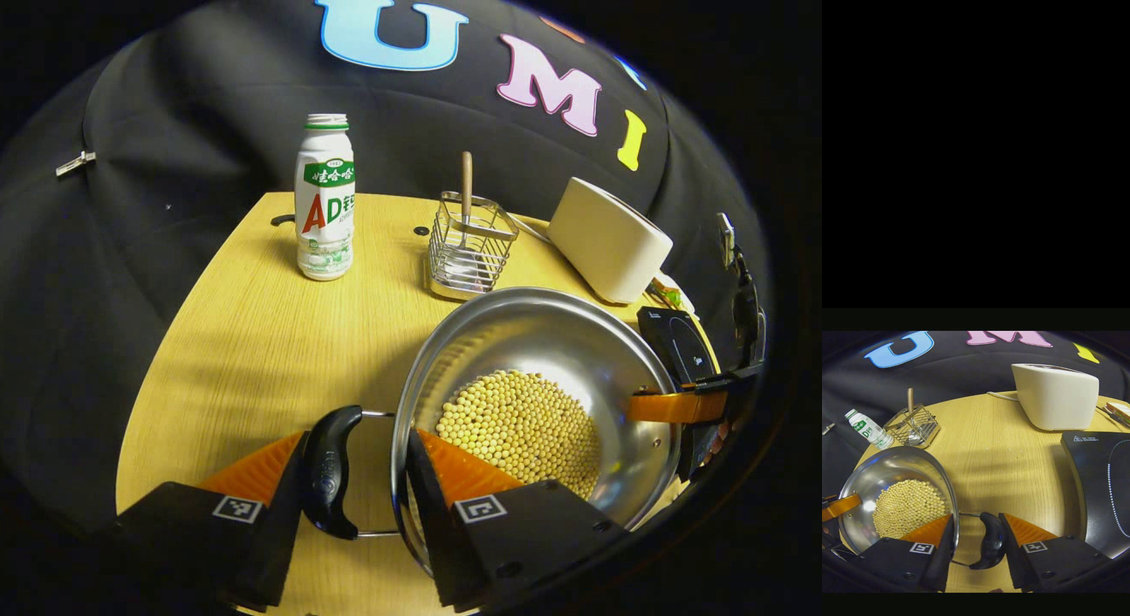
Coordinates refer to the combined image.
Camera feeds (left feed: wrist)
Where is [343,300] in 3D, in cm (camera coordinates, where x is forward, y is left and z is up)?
(27.4, 6.8, 0.8)

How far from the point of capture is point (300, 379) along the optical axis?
7.70 inches

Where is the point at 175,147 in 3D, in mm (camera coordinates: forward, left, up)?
(308, 458, 394)

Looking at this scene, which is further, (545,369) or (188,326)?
(545,369)

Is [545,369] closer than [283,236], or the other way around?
[545,369]

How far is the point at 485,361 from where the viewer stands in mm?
228

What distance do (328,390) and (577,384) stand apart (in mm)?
242

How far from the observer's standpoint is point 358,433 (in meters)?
0.17

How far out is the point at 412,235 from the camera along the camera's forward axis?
41.3 cm

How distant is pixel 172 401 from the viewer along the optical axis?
141 millimetres

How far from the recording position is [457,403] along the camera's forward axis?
0.676 ft

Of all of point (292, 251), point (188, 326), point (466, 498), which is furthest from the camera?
point (292, 251)

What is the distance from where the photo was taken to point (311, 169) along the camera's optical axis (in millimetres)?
198

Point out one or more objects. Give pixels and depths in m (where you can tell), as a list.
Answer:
- black curved side handle (330, 472): 0.096 m
- wooden worktop (257, 342): 0.210 m
- white bottle (324, 198): 0.218 m
- wire basket (471, 248)
- round stainless-steel pot (539, 401): 0.222 m
- cream toaster (608, 239)

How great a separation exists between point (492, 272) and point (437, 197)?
0.42 metres

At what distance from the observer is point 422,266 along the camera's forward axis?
352 millimetres

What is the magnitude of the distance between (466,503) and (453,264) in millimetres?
267

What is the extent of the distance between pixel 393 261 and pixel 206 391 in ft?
0.89
